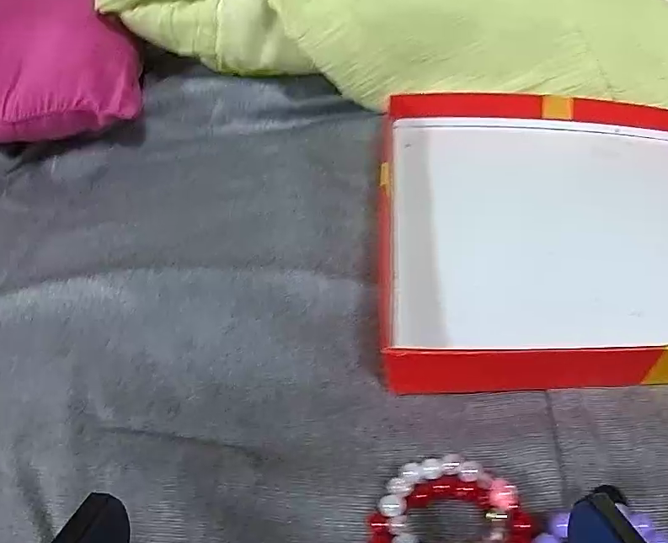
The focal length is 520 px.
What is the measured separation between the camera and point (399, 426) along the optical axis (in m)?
0.209

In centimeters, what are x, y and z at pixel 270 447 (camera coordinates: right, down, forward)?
(-2.7, 7.3, 20.6)

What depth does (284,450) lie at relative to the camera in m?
0.204

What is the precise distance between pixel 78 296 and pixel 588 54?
0.432m

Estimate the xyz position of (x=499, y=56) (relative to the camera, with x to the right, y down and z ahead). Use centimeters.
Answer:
(13.5, -18.3, 39.0)

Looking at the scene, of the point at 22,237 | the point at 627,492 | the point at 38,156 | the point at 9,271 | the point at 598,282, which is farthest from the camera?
the point at 38,156

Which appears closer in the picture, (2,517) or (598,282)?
(2,517)

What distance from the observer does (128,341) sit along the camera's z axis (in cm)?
26.4

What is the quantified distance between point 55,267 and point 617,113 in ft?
1.502

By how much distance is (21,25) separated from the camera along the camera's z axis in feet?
1.385

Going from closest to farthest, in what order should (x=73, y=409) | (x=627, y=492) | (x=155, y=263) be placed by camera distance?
(x=627, y=492)
(x=73, y=409)
(x=155, y=263)

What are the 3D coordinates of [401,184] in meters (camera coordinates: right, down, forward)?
(0.045, -0.060, 0.347)

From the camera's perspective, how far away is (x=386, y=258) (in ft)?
0.826

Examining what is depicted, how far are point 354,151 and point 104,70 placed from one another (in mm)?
255

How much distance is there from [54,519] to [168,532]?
0.060 meters

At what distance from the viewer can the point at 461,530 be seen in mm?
169

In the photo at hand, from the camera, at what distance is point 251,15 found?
40.9cm

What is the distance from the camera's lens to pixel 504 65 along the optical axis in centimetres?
39.4

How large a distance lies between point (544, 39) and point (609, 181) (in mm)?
142

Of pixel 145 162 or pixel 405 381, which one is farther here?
pixel 145 162

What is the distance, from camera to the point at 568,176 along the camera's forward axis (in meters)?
0.335

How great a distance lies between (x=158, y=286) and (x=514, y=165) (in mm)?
254

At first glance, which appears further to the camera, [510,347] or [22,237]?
[22,237]
